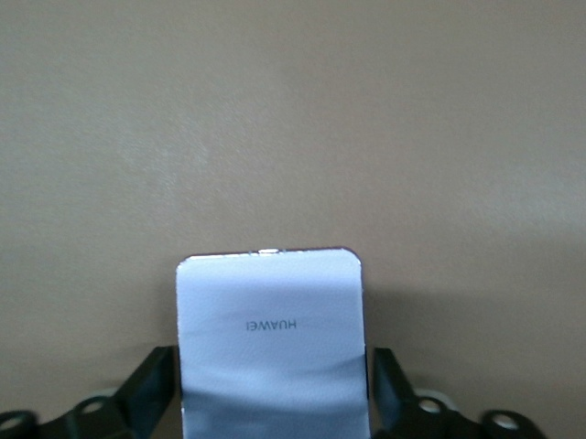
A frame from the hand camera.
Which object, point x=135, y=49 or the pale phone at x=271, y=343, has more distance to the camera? point x=135, y=49
